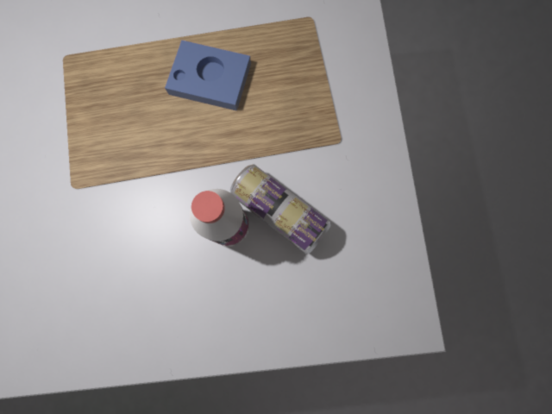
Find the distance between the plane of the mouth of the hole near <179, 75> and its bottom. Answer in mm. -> ~8 millimeters
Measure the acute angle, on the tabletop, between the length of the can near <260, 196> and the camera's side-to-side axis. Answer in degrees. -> ~38 degrees
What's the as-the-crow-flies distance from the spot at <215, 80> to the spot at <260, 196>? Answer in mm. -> ~195 millimeters
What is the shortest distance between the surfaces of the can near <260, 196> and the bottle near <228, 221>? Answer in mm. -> ~5 millimeters
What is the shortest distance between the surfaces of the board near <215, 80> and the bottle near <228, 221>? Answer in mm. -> ~144 millimeters
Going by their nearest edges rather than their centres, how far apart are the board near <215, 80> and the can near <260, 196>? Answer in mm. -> ~97 millimeters
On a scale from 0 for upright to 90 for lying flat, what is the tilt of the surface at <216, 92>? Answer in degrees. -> ~90 degrees
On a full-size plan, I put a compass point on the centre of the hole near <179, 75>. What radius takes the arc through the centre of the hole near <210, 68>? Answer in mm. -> ~46 millimeters
